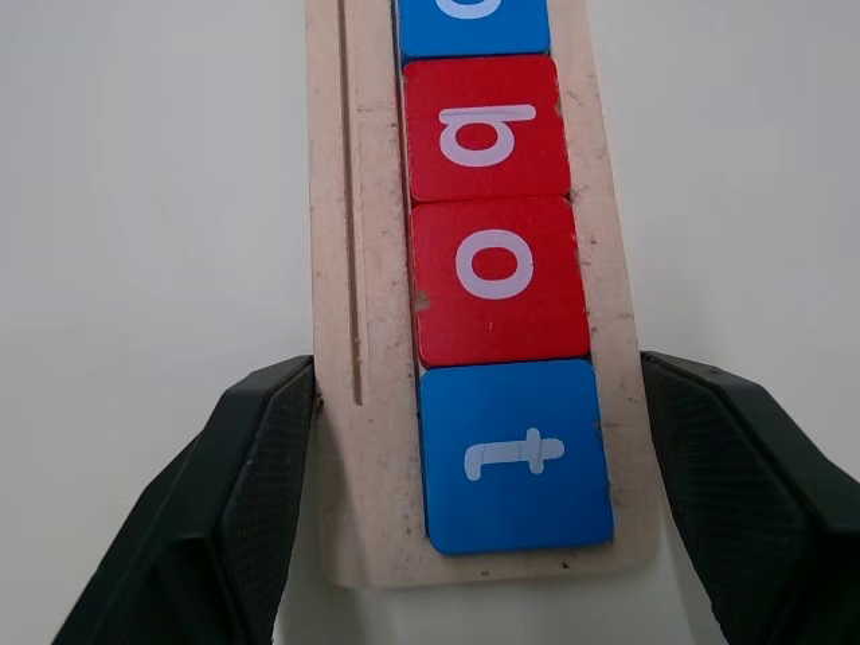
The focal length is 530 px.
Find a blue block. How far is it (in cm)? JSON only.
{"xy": [515, 462], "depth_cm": 8.8}
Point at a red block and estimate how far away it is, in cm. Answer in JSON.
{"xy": [485, 126], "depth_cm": 10.3}
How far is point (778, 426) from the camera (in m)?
0.069
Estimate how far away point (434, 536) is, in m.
0.087
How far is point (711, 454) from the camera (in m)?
0.074
